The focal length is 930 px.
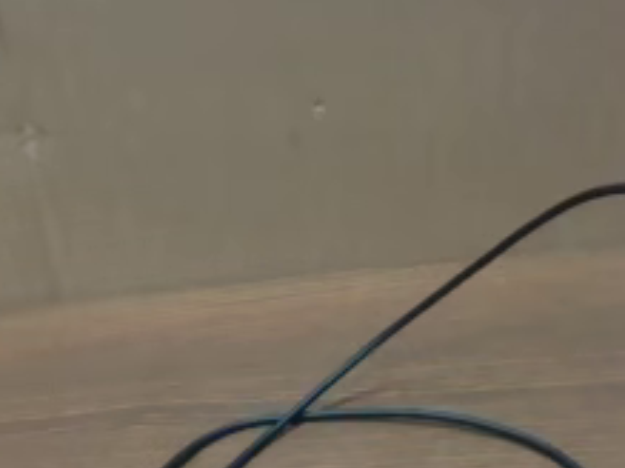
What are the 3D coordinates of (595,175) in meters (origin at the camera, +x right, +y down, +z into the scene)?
(0.176, -0.036, 0.624)

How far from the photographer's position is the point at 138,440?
0.462m

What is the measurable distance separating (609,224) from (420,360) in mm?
192

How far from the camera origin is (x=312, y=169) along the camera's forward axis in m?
0.617

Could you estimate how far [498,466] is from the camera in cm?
41.8

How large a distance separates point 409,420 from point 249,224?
0.708ft

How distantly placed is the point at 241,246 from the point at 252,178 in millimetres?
48

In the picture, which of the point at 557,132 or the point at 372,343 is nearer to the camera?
the point at 372,343

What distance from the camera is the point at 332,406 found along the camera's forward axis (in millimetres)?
477

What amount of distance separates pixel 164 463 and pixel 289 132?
25.1 centimetres

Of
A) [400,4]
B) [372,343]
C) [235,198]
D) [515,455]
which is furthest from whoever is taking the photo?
[235,198]

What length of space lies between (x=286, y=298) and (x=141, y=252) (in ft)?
0.357

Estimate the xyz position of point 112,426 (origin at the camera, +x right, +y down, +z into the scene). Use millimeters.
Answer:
(-106, 102, 476)

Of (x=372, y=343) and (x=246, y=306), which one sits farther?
(x=246, y=306)

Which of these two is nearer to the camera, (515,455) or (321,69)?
(515,455)

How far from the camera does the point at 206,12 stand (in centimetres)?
58.2

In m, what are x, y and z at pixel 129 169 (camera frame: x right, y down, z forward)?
(-0.123, -0.043, 0.613)

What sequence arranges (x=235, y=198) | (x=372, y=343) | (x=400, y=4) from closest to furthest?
(x=372, y=343) < (x=400, y=4) < (x=235, y=198)

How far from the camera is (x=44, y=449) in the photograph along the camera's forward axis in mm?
464

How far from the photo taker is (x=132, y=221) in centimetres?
62.5

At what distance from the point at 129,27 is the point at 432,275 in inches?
9.80

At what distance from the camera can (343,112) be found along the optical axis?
60.5cm

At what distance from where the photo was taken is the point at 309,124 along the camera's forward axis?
60.7cm
